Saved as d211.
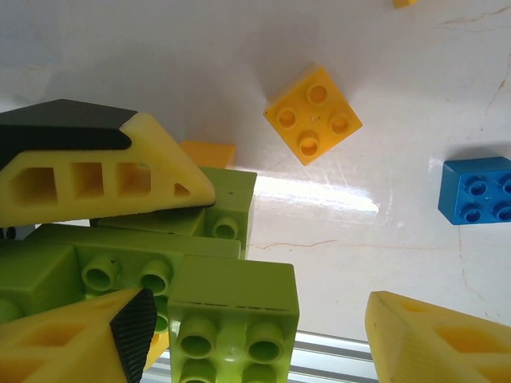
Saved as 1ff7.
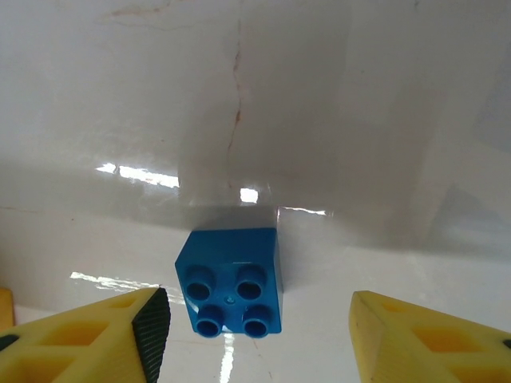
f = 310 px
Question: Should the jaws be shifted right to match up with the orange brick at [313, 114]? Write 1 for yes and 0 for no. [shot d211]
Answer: 1

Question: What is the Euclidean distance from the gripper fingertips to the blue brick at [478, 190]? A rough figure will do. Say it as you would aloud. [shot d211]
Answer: Five inches.

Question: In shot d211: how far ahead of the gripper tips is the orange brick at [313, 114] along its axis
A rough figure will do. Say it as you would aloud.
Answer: Three inches.

